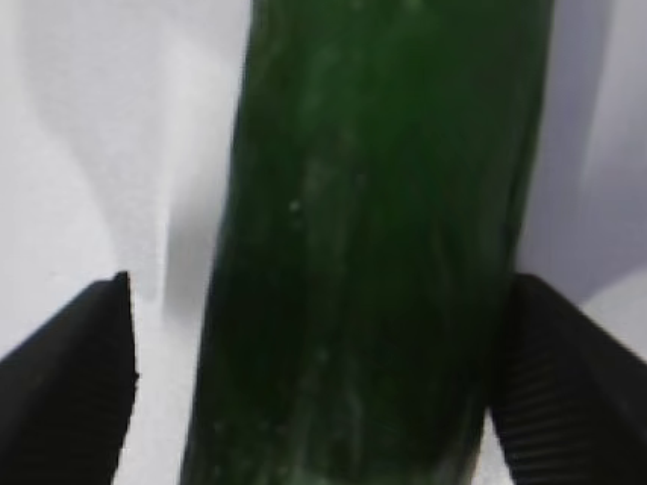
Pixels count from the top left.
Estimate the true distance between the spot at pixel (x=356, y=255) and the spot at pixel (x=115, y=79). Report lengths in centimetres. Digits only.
6.1
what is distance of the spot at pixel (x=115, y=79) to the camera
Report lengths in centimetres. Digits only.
12.8
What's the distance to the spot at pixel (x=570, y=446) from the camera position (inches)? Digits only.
3.7
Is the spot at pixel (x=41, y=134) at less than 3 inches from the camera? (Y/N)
N.
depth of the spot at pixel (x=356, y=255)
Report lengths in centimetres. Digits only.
9.5
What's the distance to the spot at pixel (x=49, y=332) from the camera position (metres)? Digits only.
0.098
